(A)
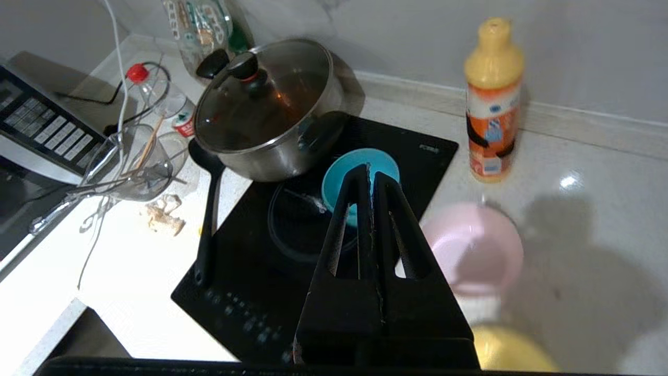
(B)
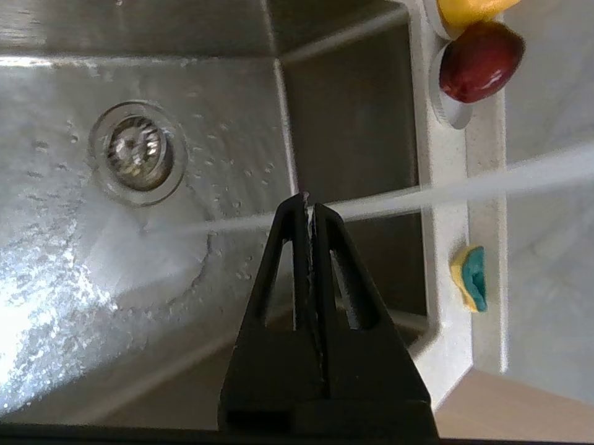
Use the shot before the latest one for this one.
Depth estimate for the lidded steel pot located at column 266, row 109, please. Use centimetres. About 57.4 cm from the camera.
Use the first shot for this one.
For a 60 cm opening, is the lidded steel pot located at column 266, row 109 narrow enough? Yes
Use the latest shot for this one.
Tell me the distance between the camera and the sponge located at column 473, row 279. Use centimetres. Around 54.7 cm.
